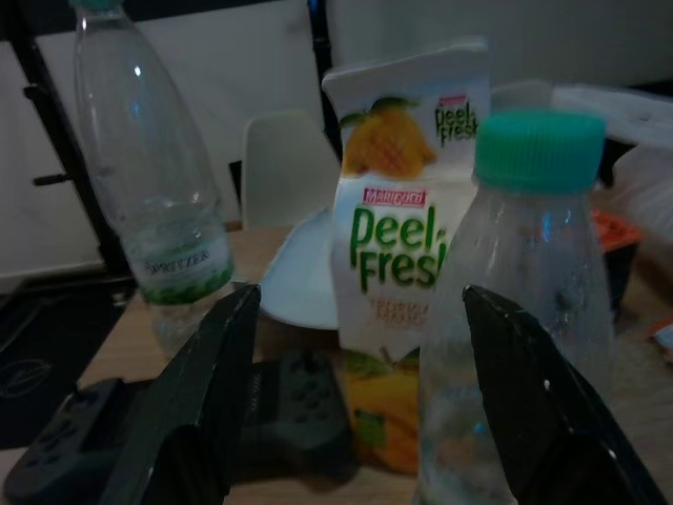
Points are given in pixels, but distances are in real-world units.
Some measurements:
[request] Let me check the distance from point <628, 270> to point <300, 350>.
[reply] 25.0 cm
[request] Let me check the distance from point <93, 172> to point <638, 241>.
[reply] 38.2 cm
[request] Let me check the distance from point <138, 173> to point <192, 319>.
[reply] 11.8 cm
